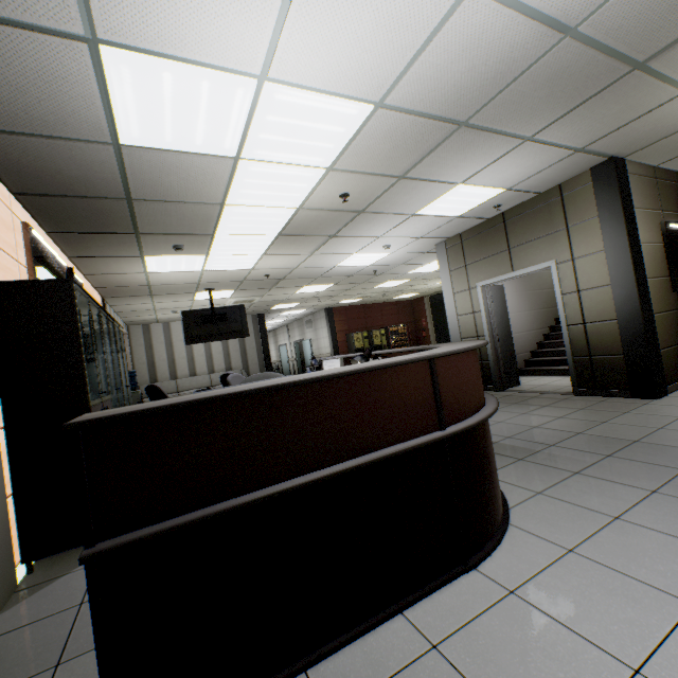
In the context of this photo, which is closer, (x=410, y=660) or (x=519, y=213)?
(x=410, y=660)

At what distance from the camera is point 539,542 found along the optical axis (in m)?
1.99

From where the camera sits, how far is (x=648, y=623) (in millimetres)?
1389

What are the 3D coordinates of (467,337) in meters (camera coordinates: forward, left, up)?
(7.16, -2.72, 0.03)

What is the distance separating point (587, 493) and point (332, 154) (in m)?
3.69

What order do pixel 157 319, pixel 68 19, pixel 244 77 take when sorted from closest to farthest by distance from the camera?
pixel 68 19
pixel 244 77
pixel 157 319

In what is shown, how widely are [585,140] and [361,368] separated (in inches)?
175

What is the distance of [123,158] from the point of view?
3.06 metres

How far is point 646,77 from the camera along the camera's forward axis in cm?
305

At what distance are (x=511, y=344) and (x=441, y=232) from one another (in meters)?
2.66

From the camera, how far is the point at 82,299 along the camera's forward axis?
302 centimetres

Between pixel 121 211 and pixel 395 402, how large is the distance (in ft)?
13.3

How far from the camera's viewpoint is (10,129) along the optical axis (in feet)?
8.27

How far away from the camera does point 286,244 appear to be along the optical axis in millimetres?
6035

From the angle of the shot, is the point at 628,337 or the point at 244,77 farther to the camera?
the point at 628,337

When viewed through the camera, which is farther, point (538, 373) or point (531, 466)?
point (538, 373)

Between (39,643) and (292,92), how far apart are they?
3.80 metres

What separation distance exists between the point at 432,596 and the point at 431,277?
11096 mm

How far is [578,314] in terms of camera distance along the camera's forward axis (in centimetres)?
520

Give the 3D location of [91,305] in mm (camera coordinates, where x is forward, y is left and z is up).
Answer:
(3400, 2481, 335)

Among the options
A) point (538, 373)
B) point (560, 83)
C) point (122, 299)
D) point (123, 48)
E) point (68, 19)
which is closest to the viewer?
point (68, 19)

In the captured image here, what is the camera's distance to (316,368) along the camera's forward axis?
535 centimetres

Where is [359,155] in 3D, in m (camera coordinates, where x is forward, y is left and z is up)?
(3.58, -0.22, 1.94)
